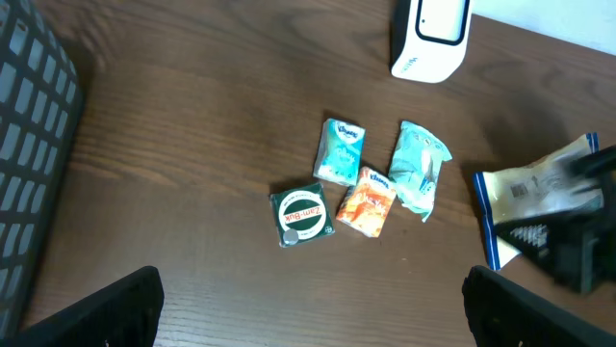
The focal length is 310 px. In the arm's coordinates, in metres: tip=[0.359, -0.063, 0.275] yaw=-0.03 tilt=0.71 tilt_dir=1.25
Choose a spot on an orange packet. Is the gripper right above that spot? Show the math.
Orange packet: at (369, 200)
Where the gripper would land: (249, 254)
Error right in the picture: about 0.135 m
Error up in the picture: about 0.064 m
Picture right, in the arm's axes = (cos(yaw), sin(yaw)) = (cos(-0.03), sin(-0.03)) = (1.000, -0.030)
Picture up, in the arm's axes = (-sin(yaw), cos(yaw)) = (0.030, 1.000)
Move = error right * picture right + error up * picture up = 0.135 * (1.000, -0.030) + 0.064 * (0.030, 1.000) = (0.137, 0.060) m
Target = tip + move = (0.359, -0.063) + (0.137, 0.060) = (0.496, -0.003) m
Length of the move = sqrt(0.137^2 + 0.060^2) = 0.150 m
Lined up (within 0.02 m)? 0.150 >= 0.02, so no
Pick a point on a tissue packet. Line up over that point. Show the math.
Tissue packet: at (420, 154)
Where the gripper would land: (249, 254)
Error right in the picture: about 0.205 m
Error up in the picture: about 0.125 m
Picture right, in the arm's axes = (cos(yaw), sin(yaw)) = (cos(-0.03), sin(-0.03)) = (1.000, -0.030)
Picture up, in the arm's axes = (-sin(yaw), cos(yaw)) = (0.030, 1.000)
Move = error right * picture right + error up * picture up = 0.205 * (1.000, -0.030) + 0.125 * (0.030, 1.000) = (0.209, 0.119) m
Target = tip + move = (0.359, -0.063) + (0.209, 0.119) = (0.568, 0.056) m
Length of the move = sqrt(0.209^2 + 0.119^2) = 0.241 m
Lined up before moving (within 0.02 m)? 0.241 >= 0.02, so no
